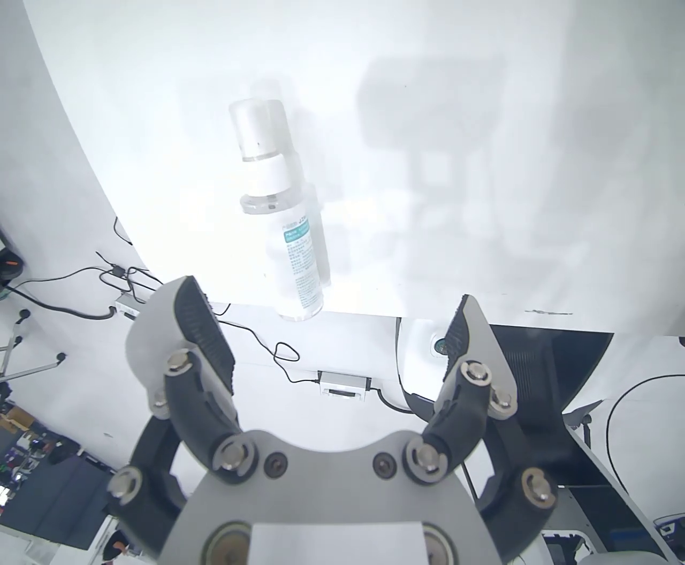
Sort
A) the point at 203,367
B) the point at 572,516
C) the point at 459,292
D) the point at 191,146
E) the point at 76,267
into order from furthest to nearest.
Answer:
1. the point at 76,267
2. the point at 572,516
3. the point at 459,292
4. the point at 191,146
5. the point at 203,367

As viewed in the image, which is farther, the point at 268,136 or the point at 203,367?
the point at 268,136

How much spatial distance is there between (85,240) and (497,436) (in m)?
1.559

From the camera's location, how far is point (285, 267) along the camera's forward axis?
168mm

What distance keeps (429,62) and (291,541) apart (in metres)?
0.184

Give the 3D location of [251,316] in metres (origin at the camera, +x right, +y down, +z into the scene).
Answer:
(-0.381, 0.141, 1.194)

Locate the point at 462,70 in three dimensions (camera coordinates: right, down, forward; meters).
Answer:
(0.064, -0.107, 0.120)

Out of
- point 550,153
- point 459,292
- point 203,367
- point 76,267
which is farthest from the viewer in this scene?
point 76,267

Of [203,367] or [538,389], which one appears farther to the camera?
[538,389]

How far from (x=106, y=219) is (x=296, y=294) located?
125.5 centimetres

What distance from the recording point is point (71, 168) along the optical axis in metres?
0.889

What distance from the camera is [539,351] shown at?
0.633 m

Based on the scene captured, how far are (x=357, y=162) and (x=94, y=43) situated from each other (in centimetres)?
17.3

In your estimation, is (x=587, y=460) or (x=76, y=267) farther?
(x=76, y=267)

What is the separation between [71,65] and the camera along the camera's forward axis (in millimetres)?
140

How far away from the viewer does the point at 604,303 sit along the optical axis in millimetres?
184

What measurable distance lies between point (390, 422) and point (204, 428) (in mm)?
1696

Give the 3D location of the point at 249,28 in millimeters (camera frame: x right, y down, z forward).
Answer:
(-43, -132, 122)

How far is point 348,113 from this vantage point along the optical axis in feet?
0.459

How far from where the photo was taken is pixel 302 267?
174 millimetres

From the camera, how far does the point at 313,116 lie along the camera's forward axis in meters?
0.143

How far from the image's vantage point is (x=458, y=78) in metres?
0.122

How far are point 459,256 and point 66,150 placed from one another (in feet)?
4.408
